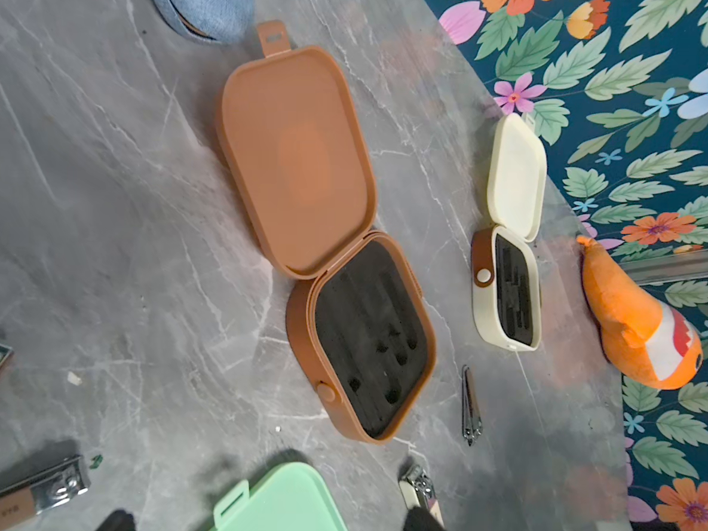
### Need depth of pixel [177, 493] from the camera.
The camera is 160 mm from pixel [177, 493].

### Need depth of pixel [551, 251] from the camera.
The camera is 589 mm from pixel [551, 251].

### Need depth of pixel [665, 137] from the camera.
The camera is 591 mm from pixel [665, 137].

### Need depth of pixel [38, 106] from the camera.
The camera is 147 mm from pixel [38, 106].

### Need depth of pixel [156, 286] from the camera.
The camera is 171 mm from pixel [156, 286].

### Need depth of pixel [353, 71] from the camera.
The camera is 320 mm from pixel [353, 71].

